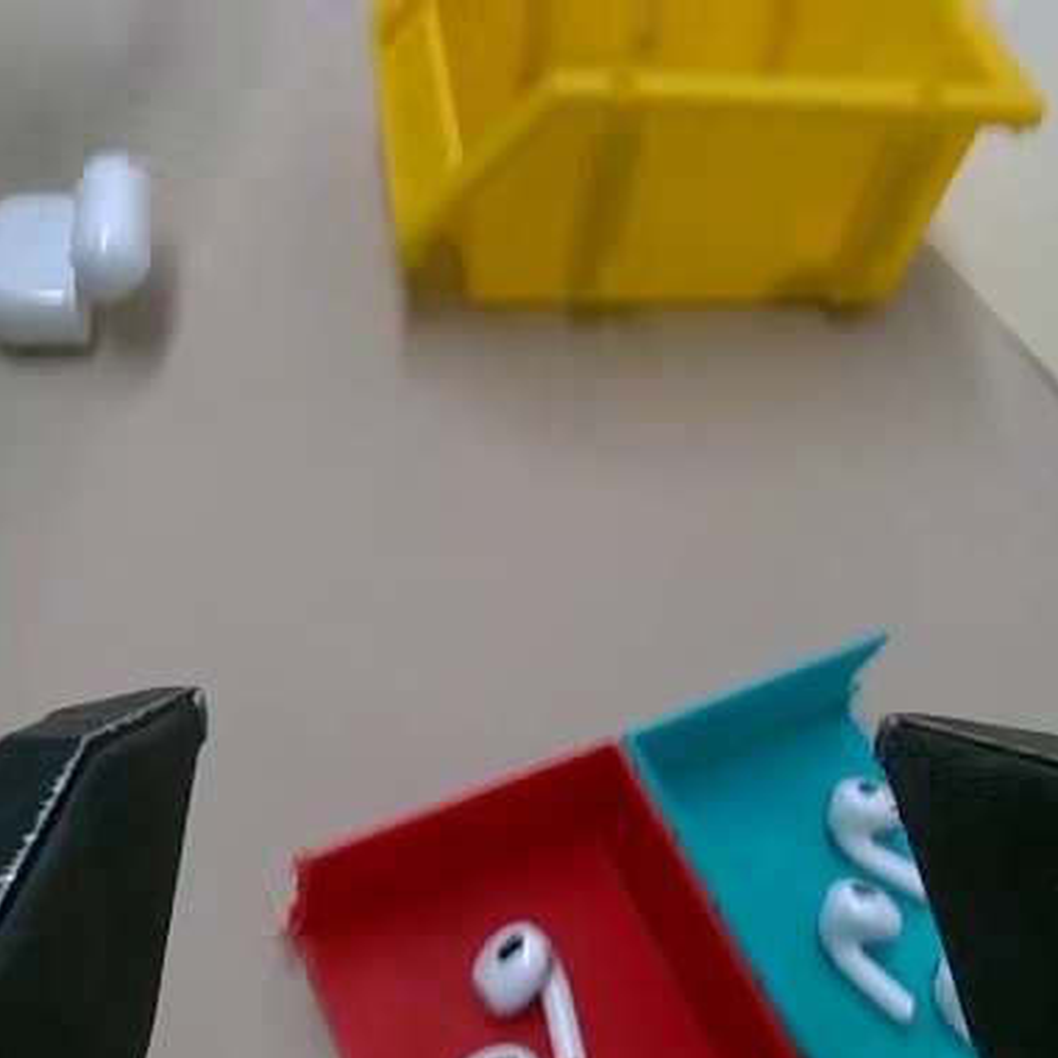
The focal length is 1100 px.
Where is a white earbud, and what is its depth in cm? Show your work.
Pixel: (858, 917)
Opposite edges: (855, 881), (871, 1000)
Size in the image = √((871 - 855)² + (1000 - 881)²) = 120 px
Actual size ≈ 2.5 cm
Depth = focal length · actual size / size in the image = 1100 · 2.5 / 120 = 22.9 cm
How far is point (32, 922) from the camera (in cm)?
6.2
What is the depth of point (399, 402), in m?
0.309
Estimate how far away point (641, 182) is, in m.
0.300
